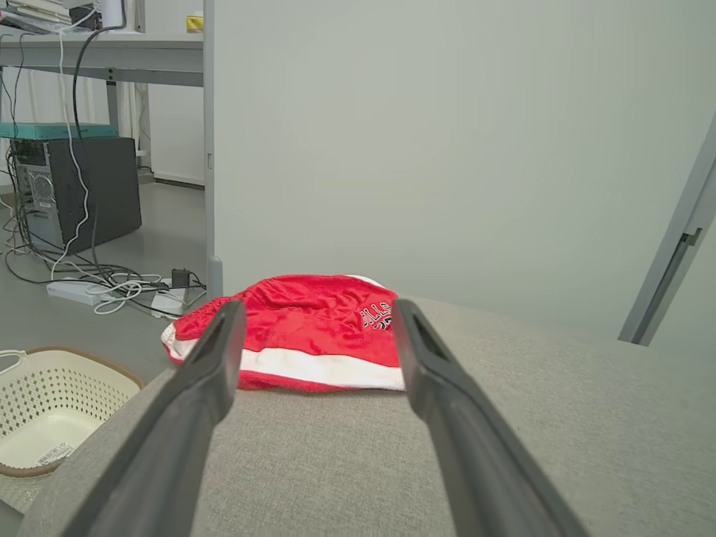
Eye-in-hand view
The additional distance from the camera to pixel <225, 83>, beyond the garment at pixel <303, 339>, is 450 millimeters.
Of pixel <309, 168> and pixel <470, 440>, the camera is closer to pixel <470, 440>.
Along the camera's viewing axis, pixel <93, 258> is 1466 millimeters out.
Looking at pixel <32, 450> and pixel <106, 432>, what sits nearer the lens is pixel <106, 432>.
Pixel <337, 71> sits 756 millimeters from the camera.
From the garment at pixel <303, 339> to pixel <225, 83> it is 709 millimeters.
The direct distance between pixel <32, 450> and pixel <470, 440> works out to 877 millimeters.
